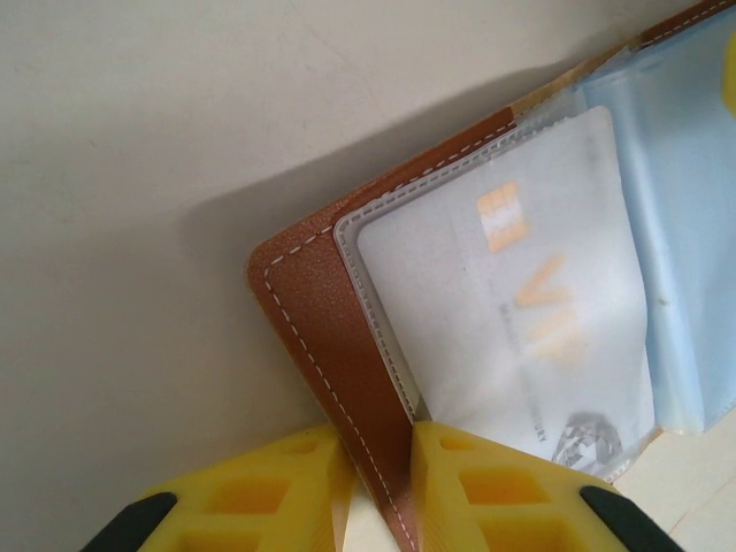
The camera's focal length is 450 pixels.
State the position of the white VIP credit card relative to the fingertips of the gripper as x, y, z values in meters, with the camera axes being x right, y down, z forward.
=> [0.026, -0.035, -0.002]
